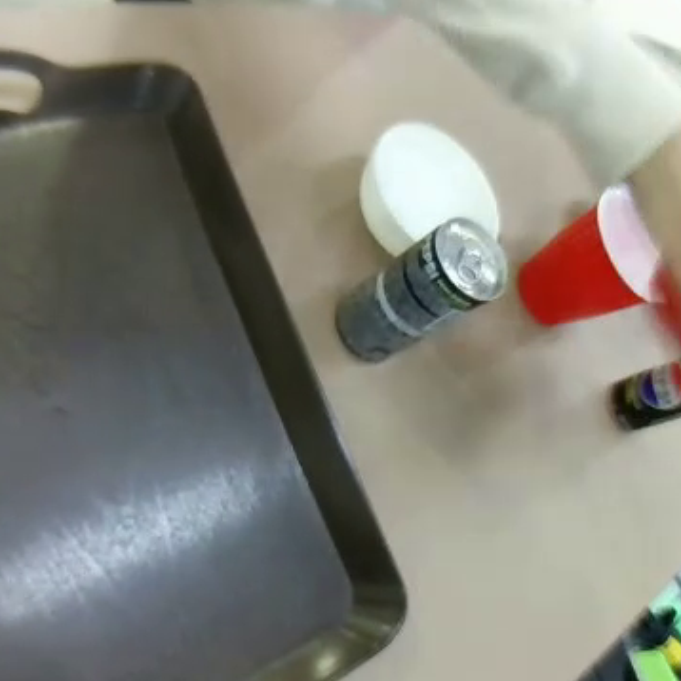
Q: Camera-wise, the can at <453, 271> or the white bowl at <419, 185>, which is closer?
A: can
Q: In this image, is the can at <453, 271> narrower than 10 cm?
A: yes
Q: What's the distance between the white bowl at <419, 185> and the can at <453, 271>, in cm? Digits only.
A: 12.7
